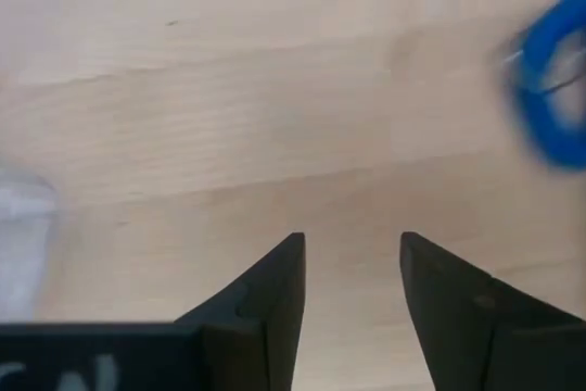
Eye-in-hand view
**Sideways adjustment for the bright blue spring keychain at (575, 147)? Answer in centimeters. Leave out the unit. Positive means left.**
-7.8

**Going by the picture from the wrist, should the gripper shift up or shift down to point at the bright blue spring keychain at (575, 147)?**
up

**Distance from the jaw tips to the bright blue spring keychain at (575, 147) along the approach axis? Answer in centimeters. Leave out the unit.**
2.4

